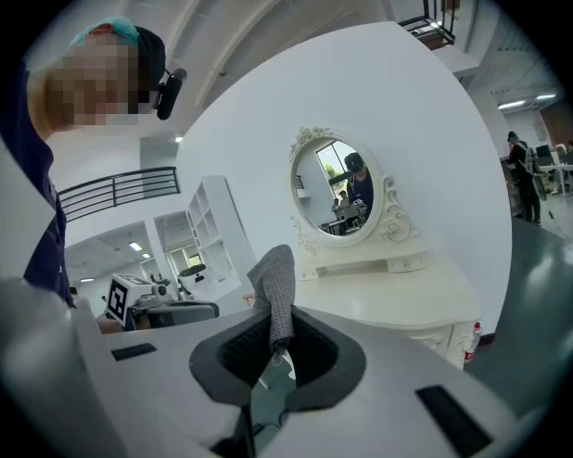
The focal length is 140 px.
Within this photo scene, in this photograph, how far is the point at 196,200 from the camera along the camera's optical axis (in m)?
1.384

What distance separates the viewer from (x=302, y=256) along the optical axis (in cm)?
87.2

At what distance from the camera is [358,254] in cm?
65.3

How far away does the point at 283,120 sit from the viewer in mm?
760

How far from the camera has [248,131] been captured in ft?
3.120

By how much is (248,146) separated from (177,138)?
3.404m

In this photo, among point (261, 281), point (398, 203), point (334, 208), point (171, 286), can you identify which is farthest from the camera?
point (171, 286)

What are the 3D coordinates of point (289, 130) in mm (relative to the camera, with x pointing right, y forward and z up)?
(21, 754, 599)

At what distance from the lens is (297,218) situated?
33.97 inches

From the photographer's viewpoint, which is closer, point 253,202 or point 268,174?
point 268,174

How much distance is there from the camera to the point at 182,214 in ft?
8.170

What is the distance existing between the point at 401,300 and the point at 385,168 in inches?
21.09

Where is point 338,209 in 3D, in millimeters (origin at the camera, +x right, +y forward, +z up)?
(282, 729, 103)

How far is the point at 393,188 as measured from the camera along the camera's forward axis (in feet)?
1.723

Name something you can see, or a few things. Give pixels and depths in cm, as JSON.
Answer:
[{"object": "cloth", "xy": [277, 286], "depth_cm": 10.8}]

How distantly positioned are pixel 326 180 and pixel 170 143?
404.0 cm

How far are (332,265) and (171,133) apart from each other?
431.4 cm

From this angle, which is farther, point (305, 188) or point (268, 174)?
point (268, 174)
